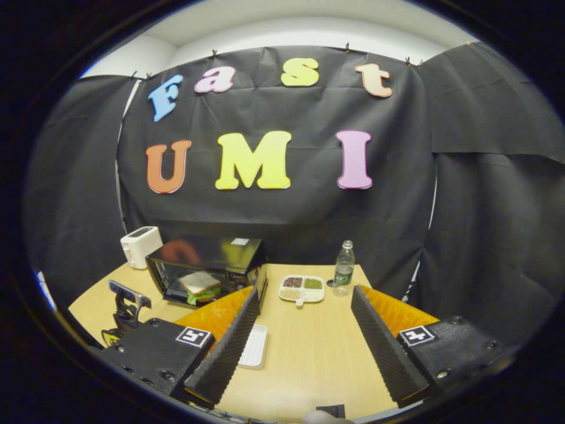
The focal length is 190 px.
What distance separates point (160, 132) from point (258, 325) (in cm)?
110.4

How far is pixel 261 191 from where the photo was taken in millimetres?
830

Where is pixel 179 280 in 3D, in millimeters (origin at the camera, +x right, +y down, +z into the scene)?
(-371, 264, 550)

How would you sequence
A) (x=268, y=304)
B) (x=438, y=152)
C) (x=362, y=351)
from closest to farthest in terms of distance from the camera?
(x=362, y=351), (x=268, y=304), (x=438, y=152)

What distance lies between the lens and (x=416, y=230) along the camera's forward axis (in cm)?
76.7

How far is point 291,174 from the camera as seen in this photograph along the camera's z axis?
0.803m

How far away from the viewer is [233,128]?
0.783m

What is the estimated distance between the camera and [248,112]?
30.04 inches

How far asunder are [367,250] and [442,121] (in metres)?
0.849

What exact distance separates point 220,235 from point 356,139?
0.801 metres

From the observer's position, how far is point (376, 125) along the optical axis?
69.8cm

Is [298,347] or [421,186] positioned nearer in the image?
[298,347]

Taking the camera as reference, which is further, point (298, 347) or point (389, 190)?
point (389, 190)

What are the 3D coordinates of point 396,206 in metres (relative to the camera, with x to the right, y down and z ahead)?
(0.533, -0.030, 0.767)

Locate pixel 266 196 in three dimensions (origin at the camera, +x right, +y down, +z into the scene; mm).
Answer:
(-72, -78, 830)

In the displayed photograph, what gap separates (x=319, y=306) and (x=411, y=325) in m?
0.527

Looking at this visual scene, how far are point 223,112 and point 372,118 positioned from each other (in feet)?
2.322

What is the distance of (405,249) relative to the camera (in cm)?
79.4

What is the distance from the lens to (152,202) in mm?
877

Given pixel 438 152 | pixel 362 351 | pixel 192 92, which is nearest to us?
pixel 362 351

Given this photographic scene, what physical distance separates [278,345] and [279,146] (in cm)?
82.4

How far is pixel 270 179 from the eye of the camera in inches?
32.15
